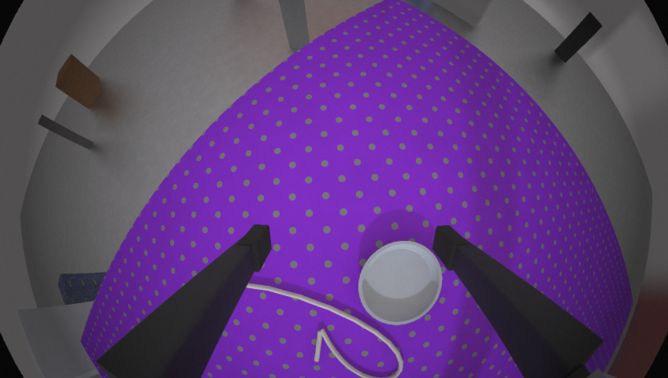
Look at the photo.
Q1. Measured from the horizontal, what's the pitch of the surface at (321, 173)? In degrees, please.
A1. 0

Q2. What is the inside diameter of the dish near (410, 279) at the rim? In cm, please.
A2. 9

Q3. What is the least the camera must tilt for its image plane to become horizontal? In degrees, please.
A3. 12

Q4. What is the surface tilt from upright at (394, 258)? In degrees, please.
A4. 90

